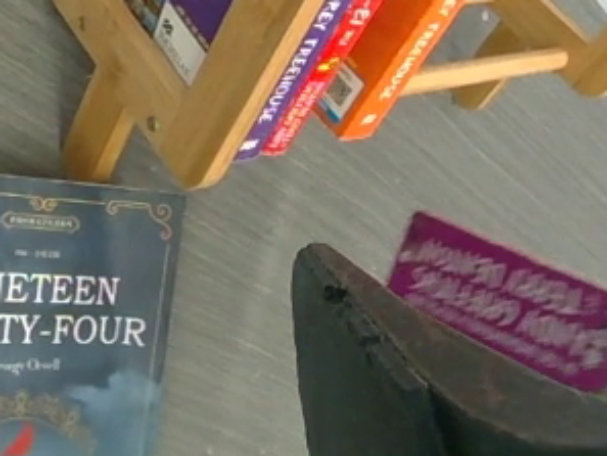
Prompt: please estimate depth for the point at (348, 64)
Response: Roughly 16.3 in.

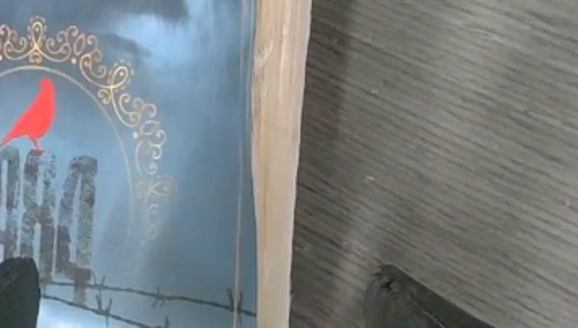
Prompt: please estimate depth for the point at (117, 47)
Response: Roughly 6.6 in.

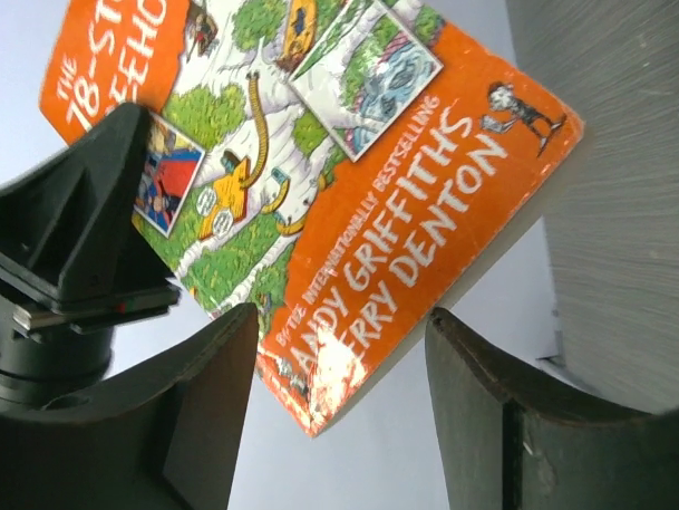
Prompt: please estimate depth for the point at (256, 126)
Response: Roughly 6.5 in.

